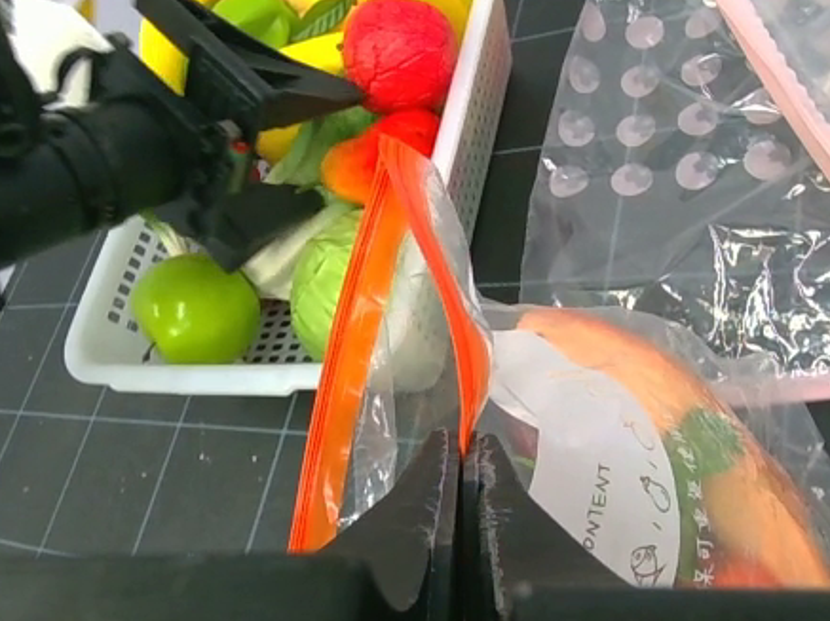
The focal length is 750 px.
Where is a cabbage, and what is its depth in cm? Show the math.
Pixel: (323, 263)
Edge pixels: (301, 340), (335, 219)
Size in pixels = sqrt((335 - 301)^2 + (340 - 219)^2) = 126 px
True size: about 7.1 cm
Distance = focal length * true size / size in pixels = 750 * 7.1 / 126 = 42.3 cm
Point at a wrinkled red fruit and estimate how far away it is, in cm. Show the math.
Pixel: (399, 42)
Edge pixels: (344, 55), (456, 55)
Size in pixels = 456 - 344 = 112 px
True size: about 6.3 cm
Distance = focal length * true size / size in pixels = 750 * 6.3 / 112 = 42.2 cm
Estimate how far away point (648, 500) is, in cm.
16.3
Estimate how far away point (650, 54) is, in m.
0.496
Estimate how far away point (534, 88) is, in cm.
53.8
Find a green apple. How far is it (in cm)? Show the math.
Pixel: (196, 310)
Edge pixels: (132, 308), (259, 308)
Size in pixels = 259 - 132 = 127 px
True size: about 7.9 cm
Distance = focal length * true size / size in pixels = 750 * 7.9 / 127 = 46.7 cm
